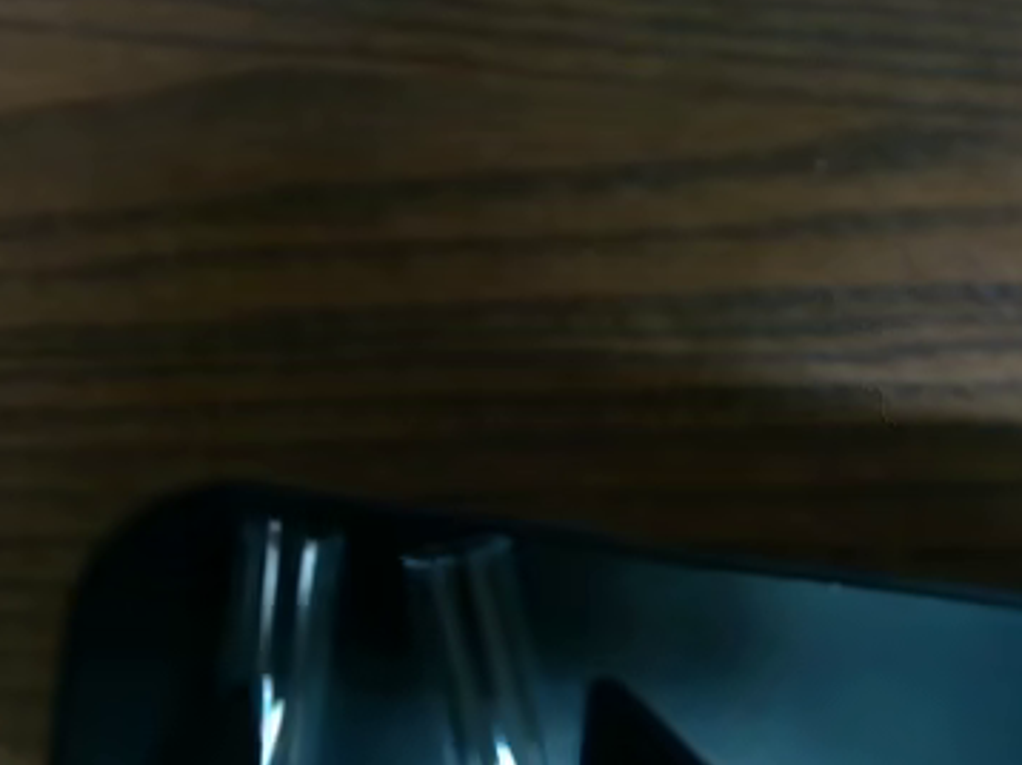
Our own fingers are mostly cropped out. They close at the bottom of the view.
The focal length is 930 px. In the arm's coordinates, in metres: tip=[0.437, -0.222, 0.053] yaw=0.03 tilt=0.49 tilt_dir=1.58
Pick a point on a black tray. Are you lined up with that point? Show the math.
Black tray: at (949, 729)
Where the gripper would land: (432, 617)
Gap right in the picture: about 0.085 m
Gap up in the picture: about -0.017 m
Picture right, in the arm's axes = (cos(yaw), sin(yaw)) = (cos(0.03), sin(0.03)) = (1.000, 0.030)
Picture up, in the arm's axes = (-sin(yaw), cos(yaw)) = (-0.030, 1.000)
Move = gap right * picture right + gap up * picture up = 0.085 * (1.000, 0.030) + (-0.017) * (-0.030, 1.000) = (0.086, -0.014) m
Target = tip + move = (0.437, -0.222) + (0.086, -0.014) = (0.523, -0.236) m
Distance to move = sqrt(0.086^2 + (-0.014)^2) = 0.087 m
Lined up (within 0.02 m)? 0.087 >= 0.02, so no
